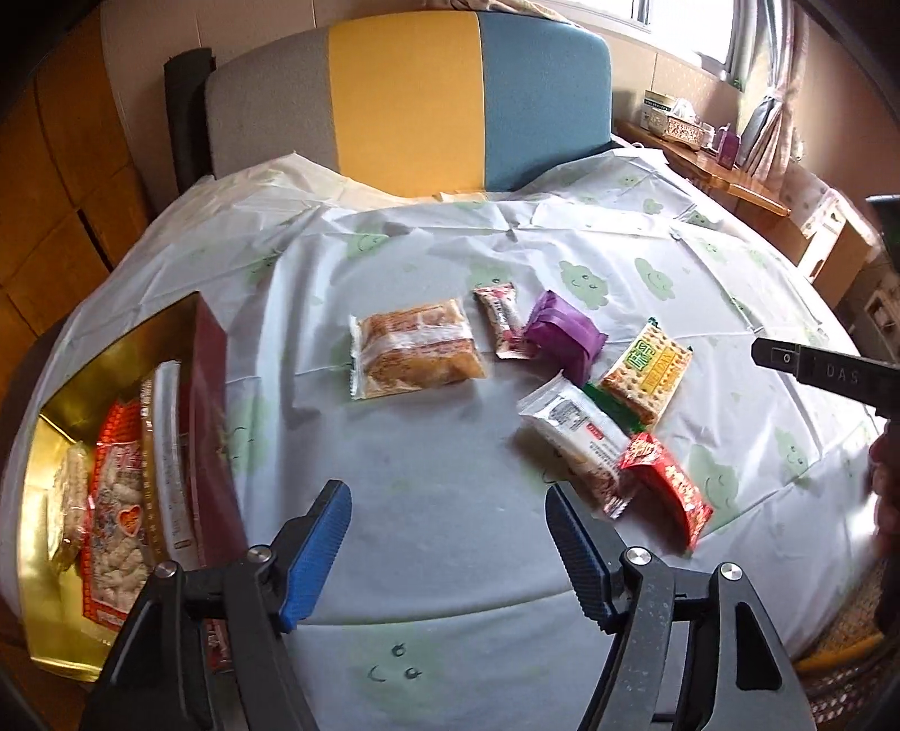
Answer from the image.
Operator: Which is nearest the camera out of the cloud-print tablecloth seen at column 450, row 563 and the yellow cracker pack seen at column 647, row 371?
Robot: cloud-print tablecloth
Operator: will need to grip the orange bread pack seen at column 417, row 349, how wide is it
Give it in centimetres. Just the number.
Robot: 8.0
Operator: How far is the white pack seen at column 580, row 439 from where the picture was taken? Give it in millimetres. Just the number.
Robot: 192
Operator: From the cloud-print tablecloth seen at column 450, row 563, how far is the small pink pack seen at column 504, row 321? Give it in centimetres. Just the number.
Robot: 16.8
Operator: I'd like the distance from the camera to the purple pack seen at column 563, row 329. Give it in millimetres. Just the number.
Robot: 222
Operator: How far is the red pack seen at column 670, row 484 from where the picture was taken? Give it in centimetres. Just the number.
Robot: 16.6
